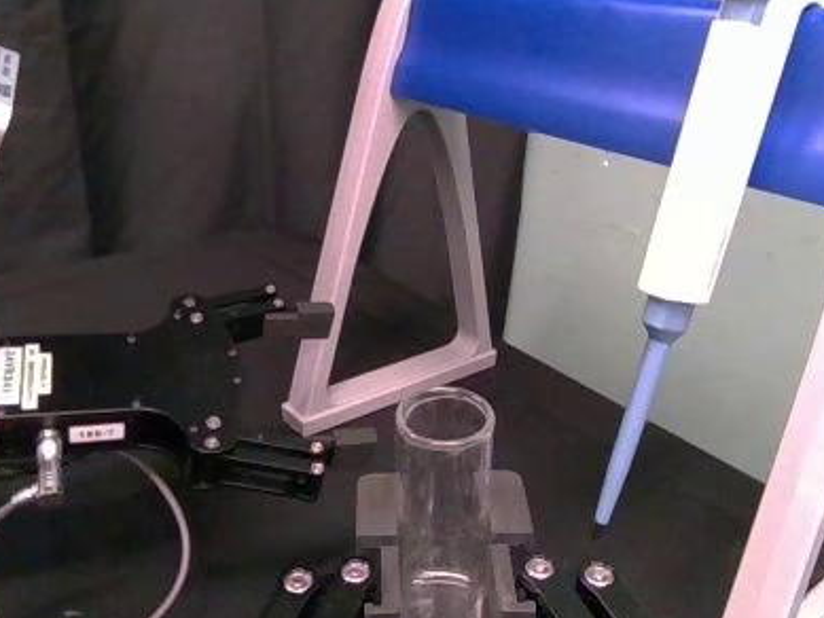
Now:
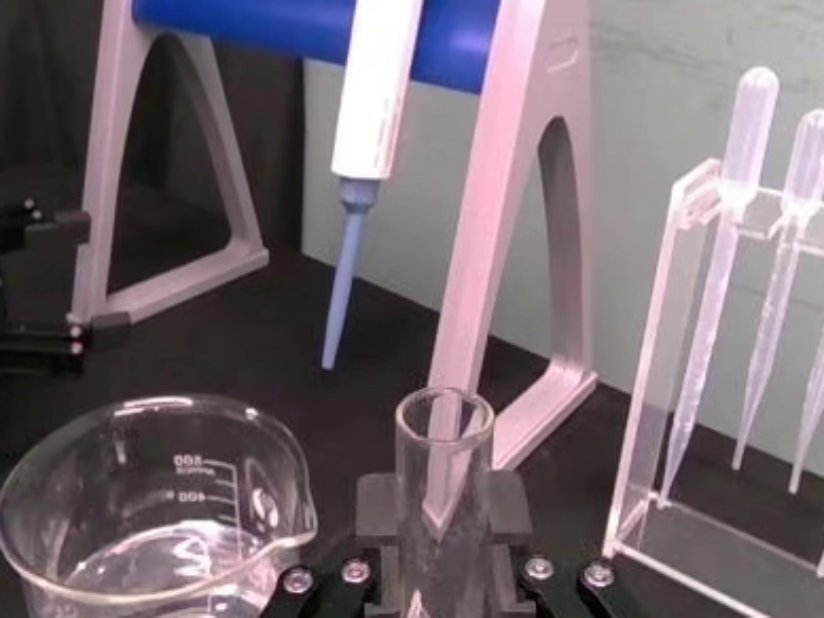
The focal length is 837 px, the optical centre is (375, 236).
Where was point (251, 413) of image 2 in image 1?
hidden
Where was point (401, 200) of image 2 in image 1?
[624, 298]
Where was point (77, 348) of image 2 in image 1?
[317, 467]
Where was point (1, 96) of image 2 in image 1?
[227, 161]
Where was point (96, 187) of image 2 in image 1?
[332, 270]
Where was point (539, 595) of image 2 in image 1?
on the gripper
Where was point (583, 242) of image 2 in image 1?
out of view
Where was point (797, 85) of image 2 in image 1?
out of view
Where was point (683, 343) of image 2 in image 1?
out of view
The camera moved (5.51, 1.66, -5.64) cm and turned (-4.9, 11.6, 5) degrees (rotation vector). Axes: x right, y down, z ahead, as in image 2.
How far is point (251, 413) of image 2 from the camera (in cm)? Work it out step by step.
In image 1: hidden, so can't triangulate
Depth ≈ 30.1 cm
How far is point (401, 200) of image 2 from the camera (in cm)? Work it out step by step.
In image 1: (624, 298)
Lens distortion: small
Corrected for the turn = (624, 298) rotated by (4.9, -11.6, -5) degrees = (449, 211)
Shift in x = 449 - 401 = 48 px
Pixels from centre = 449 - 375 = 74 px
Depth = (focal length × move right - pixels from centre × move ahead) / shift = (837 × 5.51 - 74 × (-5.64)) / 48 = (4611.87 - (-417.36)) / 48 = 5029.23 / 48 = 104.8 cm
